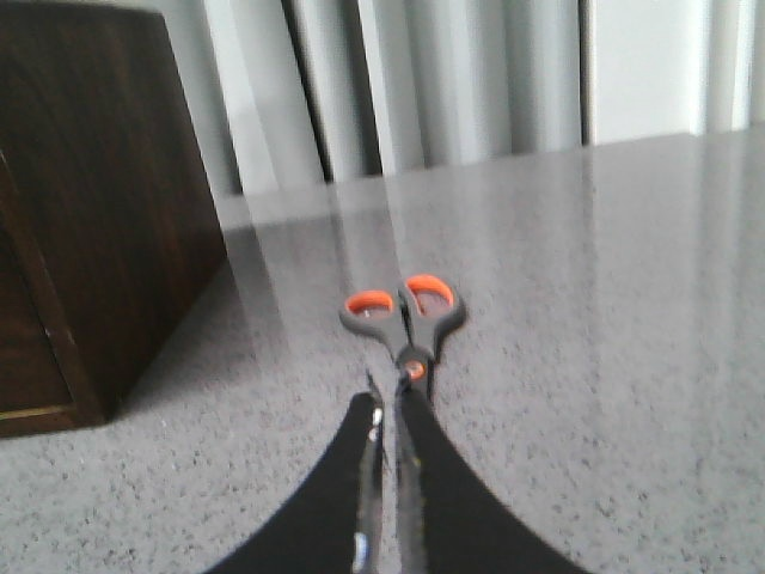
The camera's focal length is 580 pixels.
Looking down the gripper's axis, how far ahead of the tips is the scissors @ (412, 319)?
Options: 795 millimeters | 418 millimeters | 220 millimeters
220 millimeters
For alignment with the scissors @ (412, 319), is a left correction of the hand required?
Options: No | Yes
No
